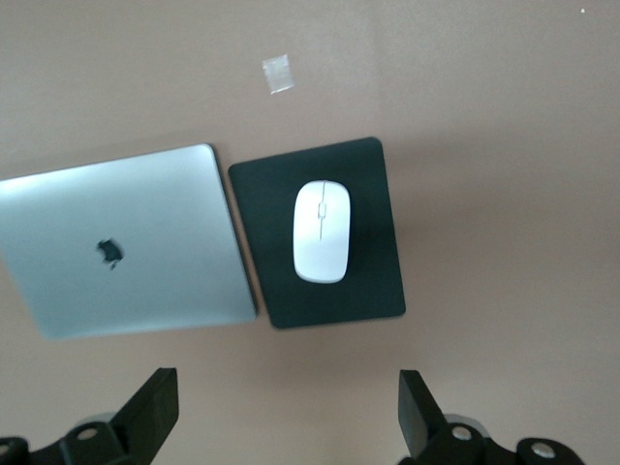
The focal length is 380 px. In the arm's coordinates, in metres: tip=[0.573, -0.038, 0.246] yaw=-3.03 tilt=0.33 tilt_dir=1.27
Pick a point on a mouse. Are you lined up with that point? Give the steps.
Mouse: at (322, 220)
Spot straight below the gripper: (333, 208)
Error right in the image ≈ -0.011 m
Error up in the image ≈ -0.012 m
Image right, in the arm's axes = (cos(yaw), sin(yaw)) = (cos(-3.03), sin(-3.03)) = (-0.994, -0.111)
Image up, in the arm's axes = (-sin(yaw), cos(yaw)) = (0.111, -0.994)
Move = error right * image right + error up * image up = -0.011 * (-0.994, -0.111) + (-0.012) * (0.111, -0.994) = (0.010, 0.013) m
Goal = tip + move = (0.573, -0.038) + (0.010, 0.013) = (0.583, -0.025) m
Length of the move = sqrt(0.010^2 + 0.013^2) = 0.016 m
Lined up (within 0.02 m)? 0.016 < 0.02, so yes
